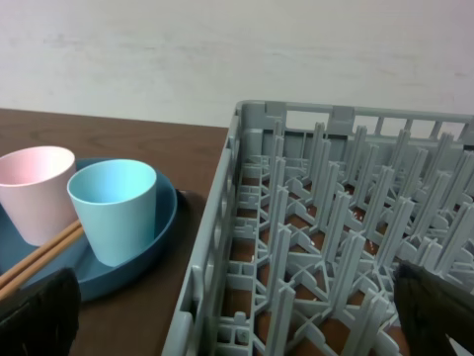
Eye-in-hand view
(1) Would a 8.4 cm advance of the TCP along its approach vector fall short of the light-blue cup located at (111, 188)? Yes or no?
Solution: yes
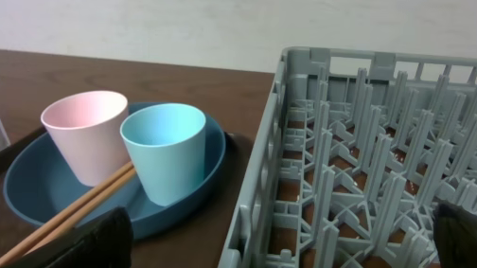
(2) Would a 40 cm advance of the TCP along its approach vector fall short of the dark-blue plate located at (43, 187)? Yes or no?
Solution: no
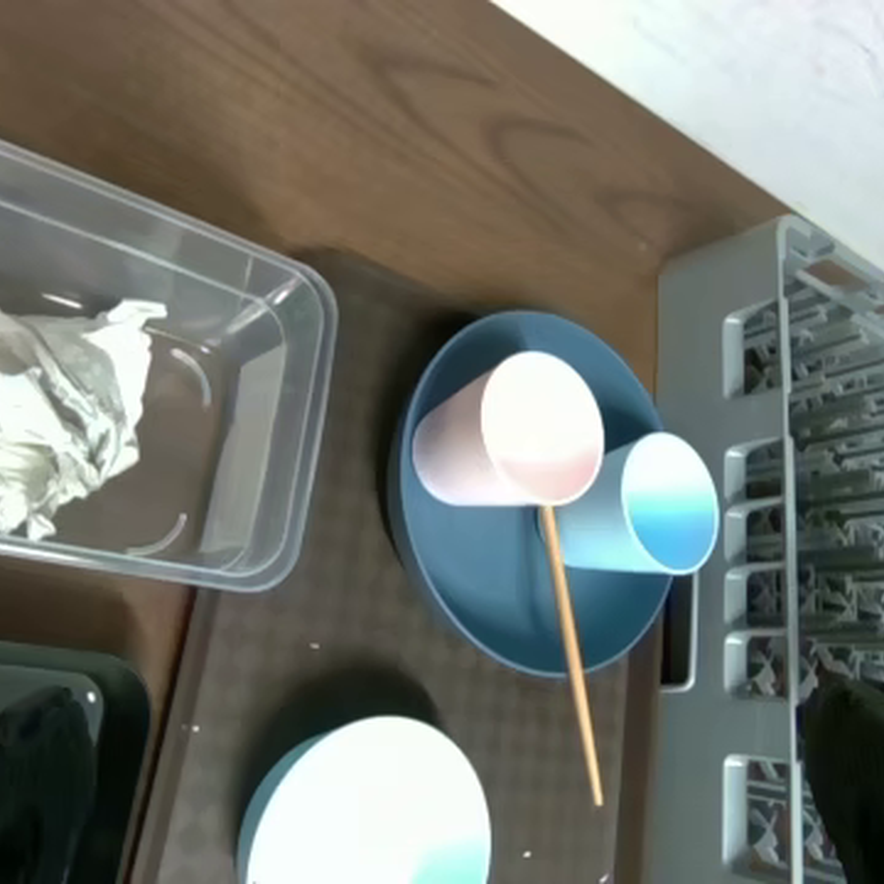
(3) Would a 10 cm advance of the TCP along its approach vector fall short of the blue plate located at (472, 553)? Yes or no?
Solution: yes
